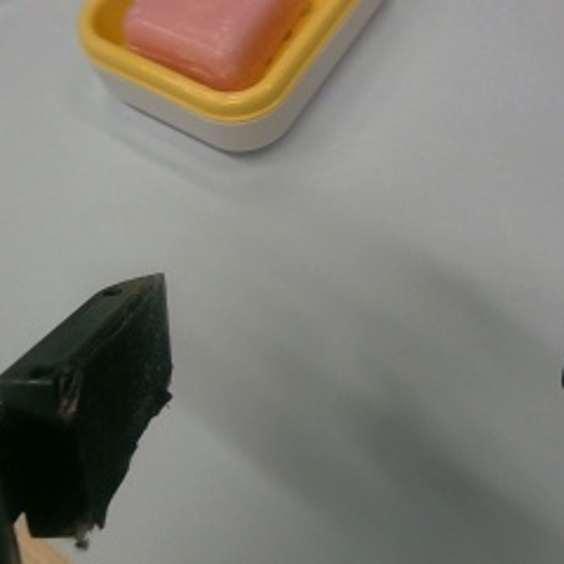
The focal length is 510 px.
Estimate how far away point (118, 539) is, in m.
0.165
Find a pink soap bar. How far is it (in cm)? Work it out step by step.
Pixel: (212, 38)
Endpoints: (128, 45), (278, 45)
Span in pixels = 278 − 128 = 150 px
Real span ≈ 5.9 cm
Depth = focal length × real span / span in pixels = 510 × 5.9 / 150 = 20.1 cm
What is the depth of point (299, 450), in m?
0.174
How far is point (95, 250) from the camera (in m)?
0.204
